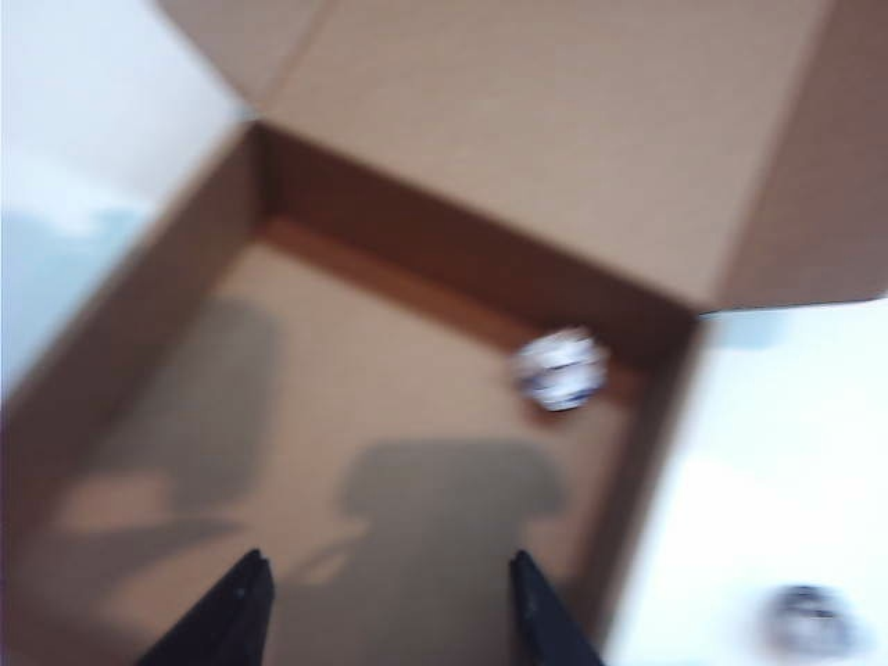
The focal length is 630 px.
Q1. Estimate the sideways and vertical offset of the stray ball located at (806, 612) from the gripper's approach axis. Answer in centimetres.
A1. right by 14.2 and down by 13.5

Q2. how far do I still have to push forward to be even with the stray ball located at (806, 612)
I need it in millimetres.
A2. 90

